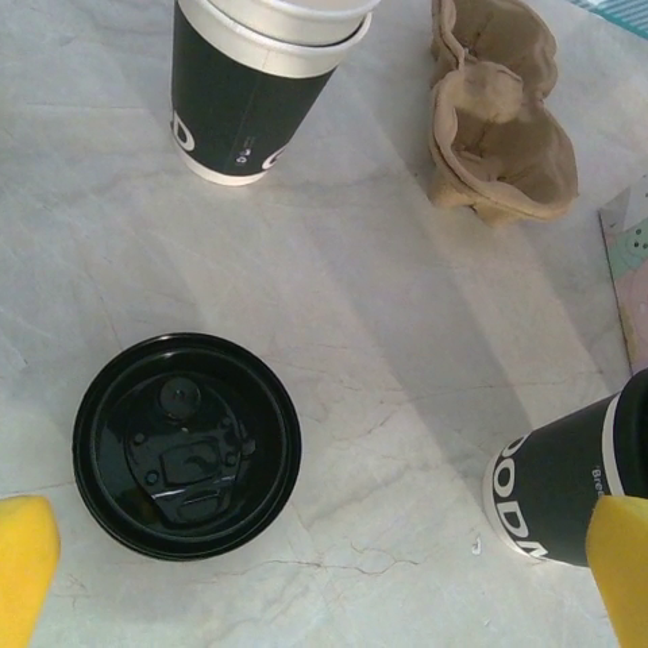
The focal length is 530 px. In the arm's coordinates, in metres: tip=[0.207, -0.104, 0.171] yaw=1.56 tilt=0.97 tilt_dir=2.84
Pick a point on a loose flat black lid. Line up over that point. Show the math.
Loose flat black lid: at (186, 446)
Going straight down, the gripper lands at: (195, 556)
Gap right in the picture ≈ -0.004 m
Gap up in the picture ≈ 0.044 m
Picture right, in the arm's axes = (cos(yaw), sin(yaw)) = (cos(1.56), sin(1.56)) = (0.011, 1.000)
Picture up, in the arm's axes = (-sin(yaw), cos(yaw)) = (-1.000, 0.011)
Move = gap right * picture right + gap up * picture up = -0.004 * (0.011, 1.000) + 0.044 * (-1.000, 0.011) = (-0.044, -0.004) m
New position = tip + move = (0.207, -0.104) + (-0.044, -0.004) = (0.163, -0.108) m
Length of the move = sqrt((-0.044)^2 + (-0.004)^2) = 0.044 m
Already lined up (within 0.02 m)? 0.044 >= 0.02, so no
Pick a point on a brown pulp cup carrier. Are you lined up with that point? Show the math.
Brown pulp cup carrier: at (497, 122)
Going straight down, the gripper lands at: (195, 556)
Gap right in the picture ≈ 0.179 m
Gap up in the picture ≈ 0.278 m
Picture right, in the arm's axes = (cos(yaw), sin(yaw)) = (cos(1.56), sin(1.56)) = (0.011, 1.000)
Picture up, in the arm's axes = (-sin(yaw), cos(yaw)) = (-1.000, 0.011)
Move = gap right * picture right + gap up * picture up = 0.179 * (0.011, 1.000) + 0.278 * (-1.000, 0.011) = (-0.276, 0.182) m
New position = tip + move = (0.207, -0.104) + (-0.276, 0.182) = (-0.069, 0.078) m
Length of the move = sqrt((-0.276)^2 + 0.182^2) = 0.331 m
Lined up (within 0.02 m)? 0.331 >= 0.02, so no
